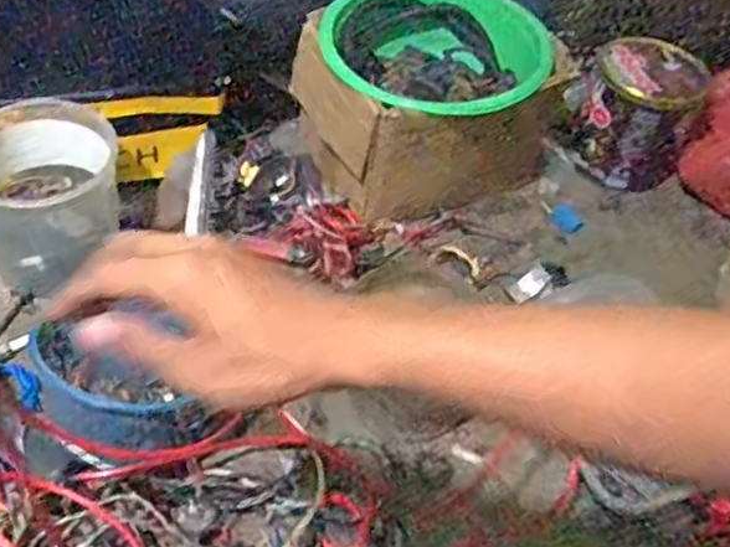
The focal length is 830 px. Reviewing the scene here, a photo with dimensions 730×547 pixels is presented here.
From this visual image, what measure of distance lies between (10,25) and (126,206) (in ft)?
0.77

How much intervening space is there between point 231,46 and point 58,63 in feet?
0.68

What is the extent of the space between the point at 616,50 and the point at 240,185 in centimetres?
49.4

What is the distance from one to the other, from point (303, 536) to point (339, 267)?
30.6cm

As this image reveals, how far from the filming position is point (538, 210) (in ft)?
3.55

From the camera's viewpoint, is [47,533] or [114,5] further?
[114,5]

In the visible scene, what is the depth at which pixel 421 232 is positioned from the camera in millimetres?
1023

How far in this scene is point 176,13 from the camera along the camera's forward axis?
3.033 ft

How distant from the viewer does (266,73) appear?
1.02m

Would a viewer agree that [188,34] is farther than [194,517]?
Yes

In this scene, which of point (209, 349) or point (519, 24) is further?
point (519, 24)

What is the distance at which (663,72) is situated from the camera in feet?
3.54

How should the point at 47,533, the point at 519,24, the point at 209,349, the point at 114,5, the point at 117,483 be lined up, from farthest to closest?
the point at 519,24
the point at 114,5
the point at 117,483
the point at 47,533
the point at 209,349

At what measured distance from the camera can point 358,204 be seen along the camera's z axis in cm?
101.5

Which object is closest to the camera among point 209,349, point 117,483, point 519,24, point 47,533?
point 209,349

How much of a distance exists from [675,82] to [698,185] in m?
0.13

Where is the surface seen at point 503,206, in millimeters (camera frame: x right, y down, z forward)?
(176, -87, 1076)

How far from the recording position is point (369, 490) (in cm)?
80.9

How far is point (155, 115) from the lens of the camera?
38.68 inches

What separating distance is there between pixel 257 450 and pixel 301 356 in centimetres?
46.6

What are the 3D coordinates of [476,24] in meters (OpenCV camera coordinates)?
(0.135, -0.305, 1.005)

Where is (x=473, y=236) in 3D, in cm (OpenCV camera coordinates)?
(13.4, -4.7, 104.1)

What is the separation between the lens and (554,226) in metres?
1.06
